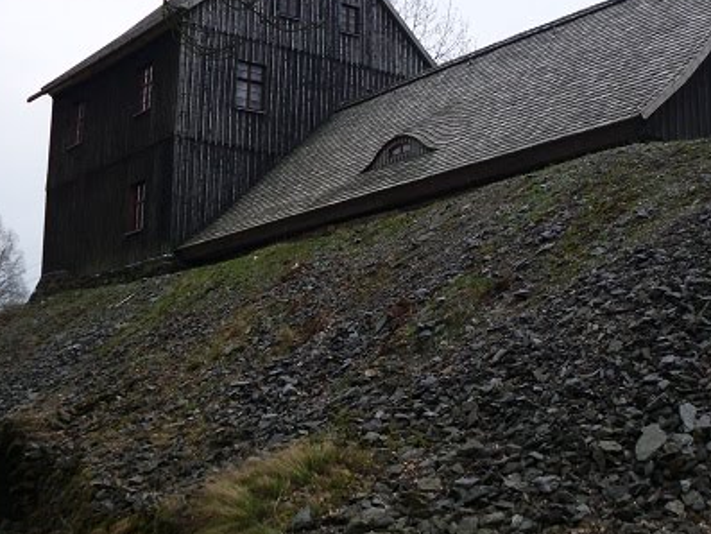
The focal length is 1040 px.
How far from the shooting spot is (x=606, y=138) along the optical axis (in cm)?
1717

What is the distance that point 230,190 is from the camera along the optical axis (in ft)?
90.7

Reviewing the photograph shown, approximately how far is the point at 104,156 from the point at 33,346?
8542 mm

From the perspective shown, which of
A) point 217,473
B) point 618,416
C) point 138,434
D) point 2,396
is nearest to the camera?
point 618,416

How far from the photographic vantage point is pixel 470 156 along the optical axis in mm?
19240

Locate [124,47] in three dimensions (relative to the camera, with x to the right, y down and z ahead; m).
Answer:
(-6.29, -6.02, 28.95)

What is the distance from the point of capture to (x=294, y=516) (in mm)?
9316

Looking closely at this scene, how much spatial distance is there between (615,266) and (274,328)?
562 centimetres

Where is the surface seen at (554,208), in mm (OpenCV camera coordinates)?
(2885, -843, 14887)

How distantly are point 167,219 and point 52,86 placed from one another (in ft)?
28.2

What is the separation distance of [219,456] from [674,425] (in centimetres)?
517

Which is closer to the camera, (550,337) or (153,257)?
(550,337)

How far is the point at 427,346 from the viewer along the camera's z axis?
12479mm

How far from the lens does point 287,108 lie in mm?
28554

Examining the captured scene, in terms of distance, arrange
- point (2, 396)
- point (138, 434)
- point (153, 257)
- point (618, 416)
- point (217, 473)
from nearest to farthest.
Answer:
point (618, 416) → point (217, 473) → point (138, 434) → point (2, 396) → point (153, 257)

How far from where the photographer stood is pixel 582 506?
8155mm

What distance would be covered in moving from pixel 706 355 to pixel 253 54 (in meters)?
20.5

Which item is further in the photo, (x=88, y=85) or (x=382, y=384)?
(x=88, y=85)

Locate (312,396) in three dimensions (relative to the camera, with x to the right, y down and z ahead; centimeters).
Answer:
(-49, 151, 1238)

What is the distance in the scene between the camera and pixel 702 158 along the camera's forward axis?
1452cm

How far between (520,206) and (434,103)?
353 inches

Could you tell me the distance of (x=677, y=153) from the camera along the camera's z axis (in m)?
15.1

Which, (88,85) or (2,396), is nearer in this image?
(2,396)
